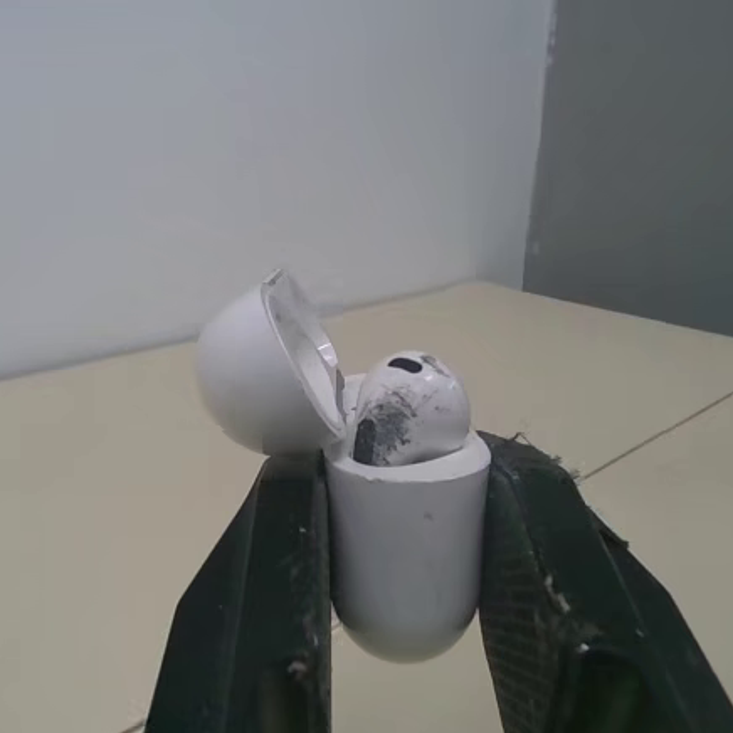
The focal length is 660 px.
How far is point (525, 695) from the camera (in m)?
0.067
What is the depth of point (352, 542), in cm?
7.8
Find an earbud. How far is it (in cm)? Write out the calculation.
Pixel: (412, 412)
Opposite edges: (357, 406), (467, 413)
Size in pixels = sqrt((467 - 357)**2 + (413 - 406)**2) = 110 px
Physical size ~ 1.3 cm
Distance = focal length * physical size / size in pixels = 660 * 1.3 / 110 = 7.8 cm
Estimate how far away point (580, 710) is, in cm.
6.1
